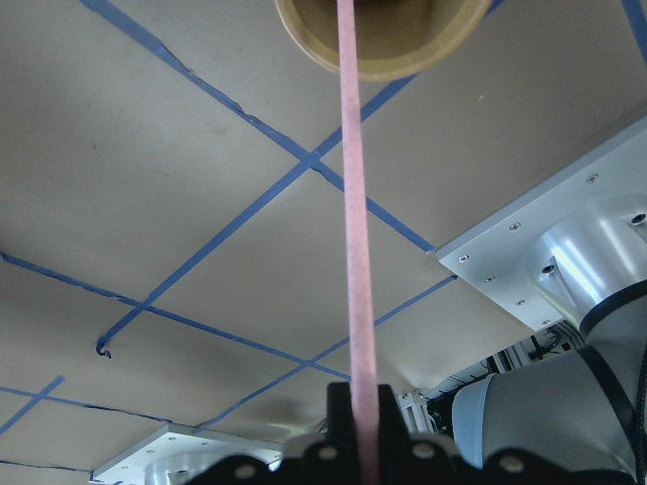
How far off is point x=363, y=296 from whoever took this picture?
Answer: 14.8 cm
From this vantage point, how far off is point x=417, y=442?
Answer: 11.5 cm
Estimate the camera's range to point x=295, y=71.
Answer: 31.7 cm
